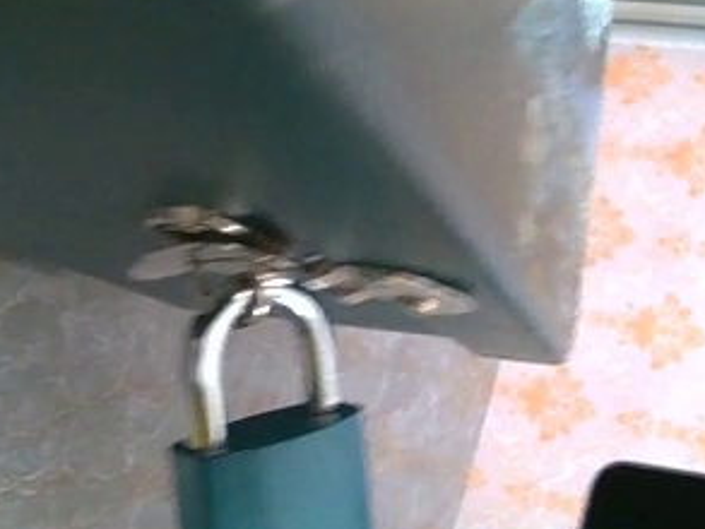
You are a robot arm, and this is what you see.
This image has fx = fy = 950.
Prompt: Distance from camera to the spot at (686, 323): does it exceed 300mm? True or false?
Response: True

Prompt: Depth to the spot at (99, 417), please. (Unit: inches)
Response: 8in

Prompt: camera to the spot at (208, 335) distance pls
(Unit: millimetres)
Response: 105mm

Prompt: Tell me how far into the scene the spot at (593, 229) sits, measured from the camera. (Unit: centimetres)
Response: 78cm

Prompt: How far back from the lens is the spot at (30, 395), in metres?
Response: 0.17m

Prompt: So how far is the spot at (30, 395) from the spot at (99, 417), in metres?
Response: 0.03m

